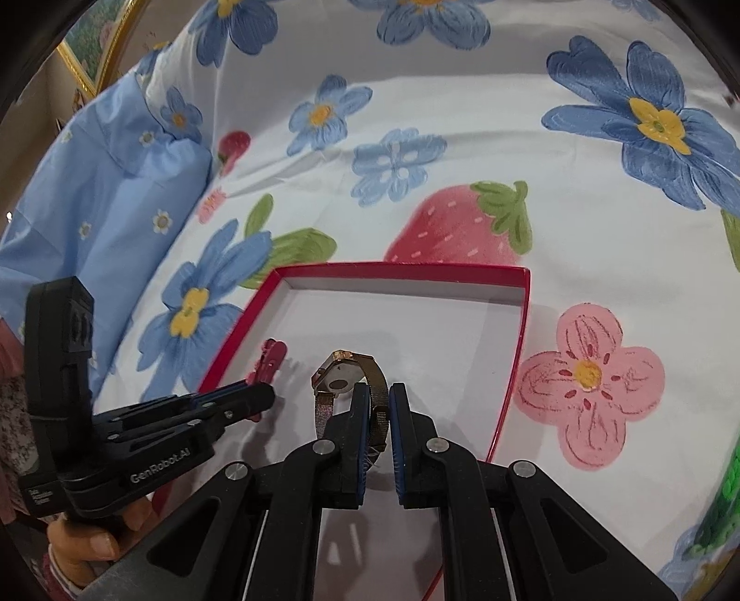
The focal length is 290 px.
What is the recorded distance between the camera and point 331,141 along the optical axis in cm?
30.9

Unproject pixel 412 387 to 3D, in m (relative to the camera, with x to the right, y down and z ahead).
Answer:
(0.020, 0.038, 0.153)

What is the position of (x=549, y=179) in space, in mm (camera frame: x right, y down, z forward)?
(128, -102, 165)

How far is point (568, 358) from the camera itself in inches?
4.70

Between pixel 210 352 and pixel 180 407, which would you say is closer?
pixel 180 407

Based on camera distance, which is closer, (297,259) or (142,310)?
(297,259)

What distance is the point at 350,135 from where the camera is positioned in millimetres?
295

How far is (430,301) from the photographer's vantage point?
0.588 feet

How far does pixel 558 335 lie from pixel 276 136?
46.8 cm

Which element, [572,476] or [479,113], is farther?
[479,113]

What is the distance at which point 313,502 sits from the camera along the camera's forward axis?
54mm

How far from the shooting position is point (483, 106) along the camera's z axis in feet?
0.734

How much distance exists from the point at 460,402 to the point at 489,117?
26.7 centimetres

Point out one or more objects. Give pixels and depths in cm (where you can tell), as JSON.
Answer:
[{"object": "light blue pillow", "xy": [107, 194]}, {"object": "gold watch", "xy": [345, 379], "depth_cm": 15.4}]

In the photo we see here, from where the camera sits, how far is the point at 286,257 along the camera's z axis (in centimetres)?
27.4

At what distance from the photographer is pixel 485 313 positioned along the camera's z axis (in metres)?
0.157

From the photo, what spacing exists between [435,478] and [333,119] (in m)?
0.397

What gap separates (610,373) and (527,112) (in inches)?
10.14
